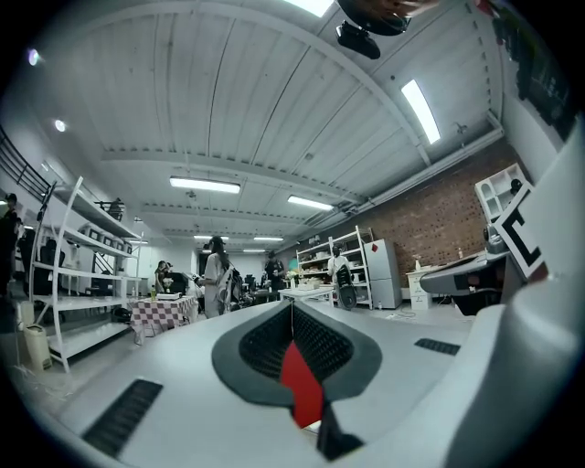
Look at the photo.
how far apart the spot at pixel column 212, row 132 and the spot at pixel column 385, row 187
(A) 2.98m
(B) 4.25m
(C) 2.09m

(B)

which of the spot at pixel column 385, row 187 and the spot at pixel column 212, row 132 does the camera see from farther away
(A) the spot at pixel column 385, row 187
(B) the spot at pixel column 212, row 132

(A)

Estimate the camera's range to the spot at pixel column 403, row 237.
(A) 2.85m
(B) 4.59m

(A)

Say how far the spot at pixel column 416, row 248 is from the spot at pixel column 395, row 302.
(A) 2.83m
(B) 1.33m
(C) 6.06m

(B)

The spot at pixel column 368, row 306 or the spot at pixel column 395, row 302, which one's closer?
(A) the spot at pixel column 395, row 302
(B) the spot at pixel column 368, row 306

(A)

